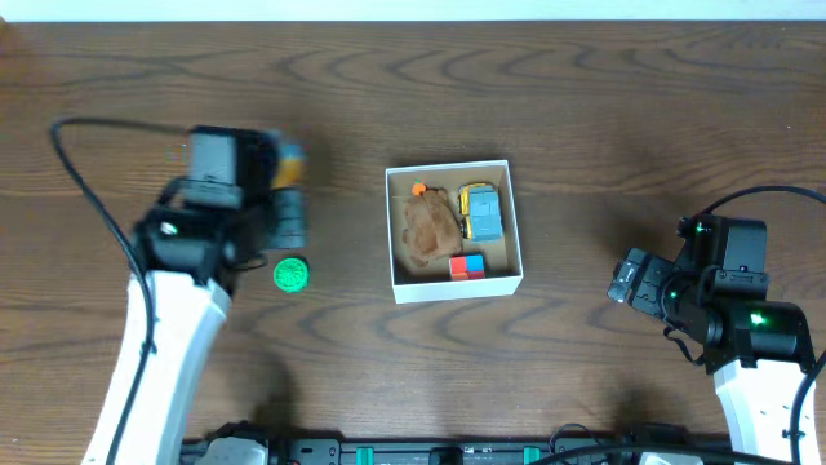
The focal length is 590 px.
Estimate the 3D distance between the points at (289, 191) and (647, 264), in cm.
41.5
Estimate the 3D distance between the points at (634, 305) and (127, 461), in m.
0.54
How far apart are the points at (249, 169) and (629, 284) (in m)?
0.45
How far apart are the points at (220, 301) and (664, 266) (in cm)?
48.8
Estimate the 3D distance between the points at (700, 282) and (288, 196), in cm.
44.8
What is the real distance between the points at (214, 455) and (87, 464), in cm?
25.5
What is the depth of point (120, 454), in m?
0.40
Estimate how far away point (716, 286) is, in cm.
55.4
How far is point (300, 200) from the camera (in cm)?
63.8
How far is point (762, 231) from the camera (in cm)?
54.7
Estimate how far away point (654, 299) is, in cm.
67.9
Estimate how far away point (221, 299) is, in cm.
47.5
